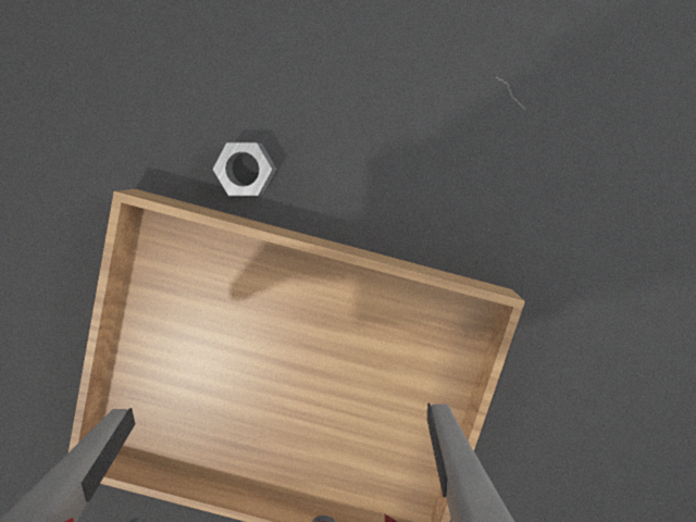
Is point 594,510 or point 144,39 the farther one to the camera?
point 594,510

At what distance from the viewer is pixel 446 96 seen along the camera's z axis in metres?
0.196

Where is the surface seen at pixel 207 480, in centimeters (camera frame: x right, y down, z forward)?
(-6.1, 9.5, 22.7)

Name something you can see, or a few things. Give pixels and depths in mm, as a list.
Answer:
- tray [282,367]: 216 mm
- nut [227,169]: 198 mm

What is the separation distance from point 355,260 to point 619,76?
0.389 feet

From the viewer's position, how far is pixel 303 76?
0.647 feet

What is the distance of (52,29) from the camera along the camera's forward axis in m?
0.198

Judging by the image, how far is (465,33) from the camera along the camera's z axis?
0.192 metres

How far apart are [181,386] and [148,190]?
8.2cm

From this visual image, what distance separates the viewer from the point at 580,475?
0.731 ft

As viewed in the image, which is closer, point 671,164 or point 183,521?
point 671,164

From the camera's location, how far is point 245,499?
0.725ft

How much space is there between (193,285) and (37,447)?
106 mm

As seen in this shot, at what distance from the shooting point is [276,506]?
222mm

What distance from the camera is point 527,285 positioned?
0.208 metres

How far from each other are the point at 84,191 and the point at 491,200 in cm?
16.1

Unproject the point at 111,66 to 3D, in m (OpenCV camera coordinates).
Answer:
(-0.090, -0.074, 0.199)

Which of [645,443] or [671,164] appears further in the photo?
[645,443]
